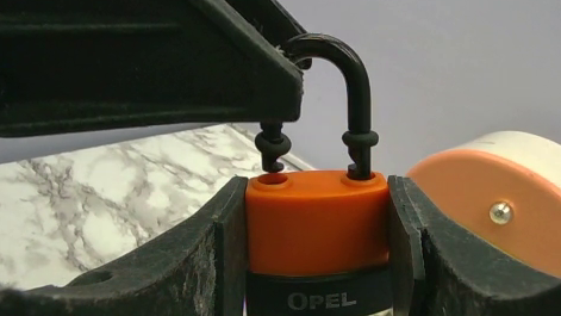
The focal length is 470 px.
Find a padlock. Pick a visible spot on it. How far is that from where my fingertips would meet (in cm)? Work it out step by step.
Where the fingertips would meet: at (321, 185), depth ≈ 14.9 cm
Padlock: at (318, 237), depth ≈ 13.2 cm
Ahead = object depth - fingertip depth = 13.2 - 14.9 = -1.7 cm
Right of the fingertips ≈ 0.0 cm
Down from the fingertips ≈ 1.3 cm
Distance = √(ahead² + right² + down²) = √((-1.7)² + 0.0² + 1.3²) = 2.1 cm
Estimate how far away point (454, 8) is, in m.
0.68
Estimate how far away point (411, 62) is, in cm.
73.0
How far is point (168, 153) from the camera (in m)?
0.77
